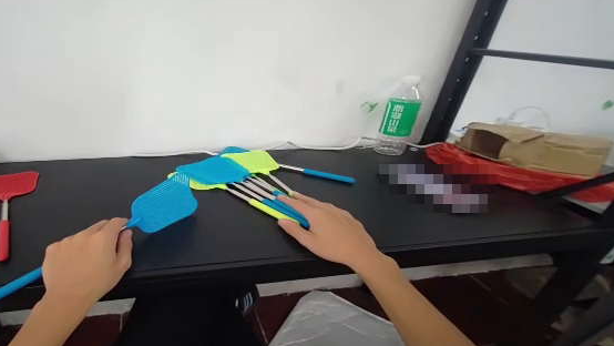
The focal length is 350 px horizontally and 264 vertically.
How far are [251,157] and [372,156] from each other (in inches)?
12.45

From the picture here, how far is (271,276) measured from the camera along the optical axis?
516mm

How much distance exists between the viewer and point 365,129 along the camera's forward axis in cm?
89.9

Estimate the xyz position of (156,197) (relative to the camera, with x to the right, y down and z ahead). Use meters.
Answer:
(-0.201, 0.047, 0.453)

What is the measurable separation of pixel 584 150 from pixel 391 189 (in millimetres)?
311

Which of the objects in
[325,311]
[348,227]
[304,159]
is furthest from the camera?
[325,311]

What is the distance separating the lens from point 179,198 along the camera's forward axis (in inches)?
19.12

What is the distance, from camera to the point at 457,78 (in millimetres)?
886

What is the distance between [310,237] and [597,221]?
0.486 m

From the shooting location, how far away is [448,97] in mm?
915

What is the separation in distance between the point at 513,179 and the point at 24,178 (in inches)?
34.72

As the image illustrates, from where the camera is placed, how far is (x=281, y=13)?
67.8 cm

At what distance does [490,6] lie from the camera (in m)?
0.785

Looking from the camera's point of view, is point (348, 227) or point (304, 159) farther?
point (304, 159)

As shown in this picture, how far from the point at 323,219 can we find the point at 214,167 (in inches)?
10.32

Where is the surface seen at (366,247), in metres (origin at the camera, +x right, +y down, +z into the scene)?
(0.065, 0.118, 0.487)

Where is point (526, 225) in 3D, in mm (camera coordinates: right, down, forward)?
(357, 110, 757)

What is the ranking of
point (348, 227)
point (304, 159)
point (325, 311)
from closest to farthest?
point (348, 227)
point (304, 159)
point (325, 311)

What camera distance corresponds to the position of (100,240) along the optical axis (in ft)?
1.188

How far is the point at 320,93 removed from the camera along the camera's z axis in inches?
31.96

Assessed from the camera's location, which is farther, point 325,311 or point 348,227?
point 325,311

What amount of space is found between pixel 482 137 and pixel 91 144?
2.779 ft
